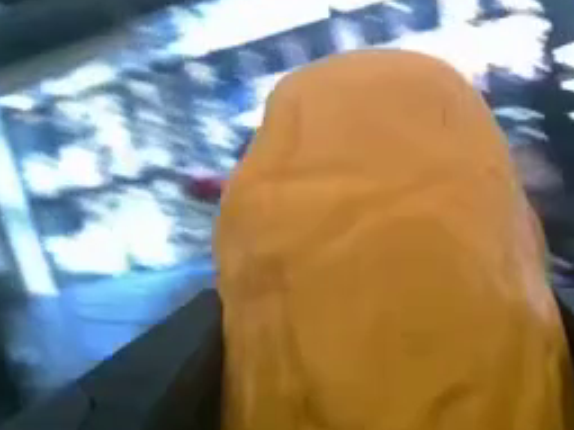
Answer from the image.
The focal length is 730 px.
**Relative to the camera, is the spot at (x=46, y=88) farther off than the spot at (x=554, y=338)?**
Yes

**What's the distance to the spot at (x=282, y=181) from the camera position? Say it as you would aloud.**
Nine centimetres

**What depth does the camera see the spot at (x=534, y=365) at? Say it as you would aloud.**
Eight centimetres

